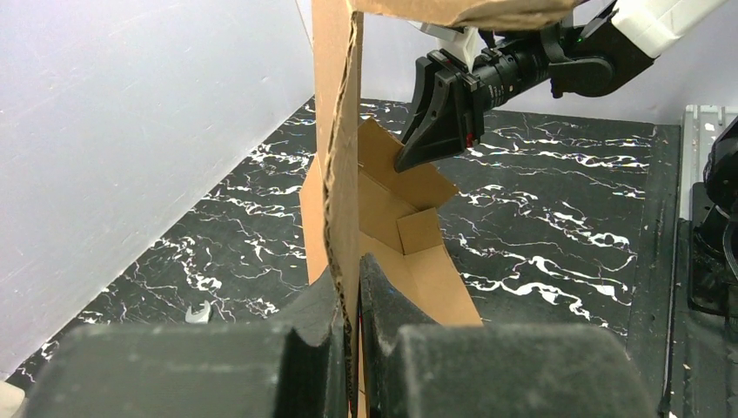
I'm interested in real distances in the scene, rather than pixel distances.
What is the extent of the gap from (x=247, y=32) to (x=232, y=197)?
33.7cm

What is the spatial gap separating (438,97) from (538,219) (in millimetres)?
252

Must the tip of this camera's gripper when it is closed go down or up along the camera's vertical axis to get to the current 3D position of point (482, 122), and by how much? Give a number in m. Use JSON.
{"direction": "up", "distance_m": 0.114}

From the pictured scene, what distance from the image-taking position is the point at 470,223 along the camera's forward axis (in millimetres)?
542

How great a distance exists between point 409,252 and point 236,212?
1.125 feet

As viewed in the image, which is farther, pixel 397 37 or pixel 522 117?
pixel 397 37

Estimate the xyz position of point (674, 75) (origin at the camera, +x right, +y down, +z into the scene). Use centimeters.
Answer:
(49.2, -21.6, 58.5)

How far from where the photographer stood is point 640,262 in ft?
1.452

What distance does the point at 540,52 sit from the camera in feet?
1.228

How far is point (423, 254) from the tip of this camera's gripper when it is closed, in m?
0.363

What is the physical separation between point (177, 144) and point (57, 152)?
0.602 feet

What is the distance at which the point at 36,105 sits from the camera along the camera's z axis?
0.501 metres

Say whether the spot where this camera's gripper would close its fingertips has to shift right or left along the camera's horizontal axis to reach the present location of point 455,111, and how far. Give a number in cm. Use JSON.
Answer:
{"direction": "right", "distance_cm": 9.8}

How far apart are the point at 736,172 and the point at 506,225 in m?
0.237

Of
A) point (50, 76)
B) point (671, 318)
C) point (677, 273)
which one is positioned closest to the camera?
point (671, 318)

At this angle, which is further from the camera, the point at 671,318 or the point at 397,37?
the point at 397,37

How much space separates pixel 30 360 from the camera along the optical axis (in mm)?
540

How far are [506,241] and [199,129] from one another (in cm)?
57.6

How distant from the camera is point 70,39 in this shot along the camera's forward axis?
517 millimetres

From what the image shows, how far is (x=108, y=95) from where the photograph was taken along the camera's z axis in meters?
0.569

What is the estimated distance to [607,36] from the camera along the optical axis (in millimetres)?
326

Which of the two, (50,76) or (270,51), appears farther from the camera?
(270,51)

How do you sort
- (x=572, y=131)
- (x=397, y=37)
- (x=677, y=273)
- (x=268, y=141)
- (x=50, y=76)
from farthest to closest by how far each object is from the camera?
1. (x=268, y=141)
2. (x=397, y=37)
3. (x=572, y=131)
4. (x=50, y=76)
5. (x=677, y=273)

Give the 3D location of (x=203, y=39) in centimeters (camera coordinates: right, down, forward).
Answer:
(-28.9, -31.4, 67.8)

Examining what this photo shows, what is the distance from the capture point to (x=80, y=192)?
56.4cm

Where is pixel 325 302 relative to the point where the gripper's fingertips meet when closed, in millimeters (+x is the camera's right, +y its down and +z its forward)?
(-6, 4, -59)

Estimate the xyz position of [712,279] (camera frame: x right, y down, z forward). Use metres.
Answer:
(0.382, 0.072, 0.405)
